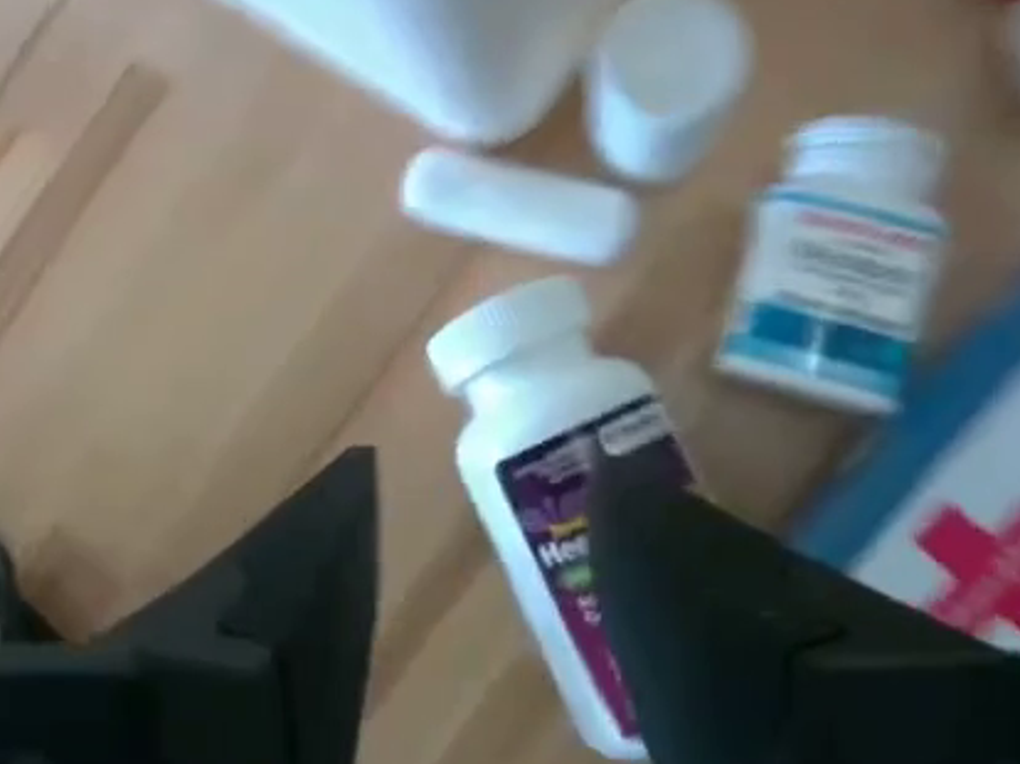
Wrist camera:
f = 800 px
Query: Which half of a mirrored copy of this photo contains the small white cup at (671, 75), left or right?
Result: left
Query: If x increases rightward in the image, is the image x of the blue-labelled bottle at (829, 262) minus the image x of the purple-labelled pill bottle at (565, 506) positive or negative?
Result: positive
Query: From the camera's view, to catch the blue-labelled bottle at (829, 262) before it topples sideways into the purple-labelled pill bottle at (565, 506), put the support on its left or right side?
Result: left
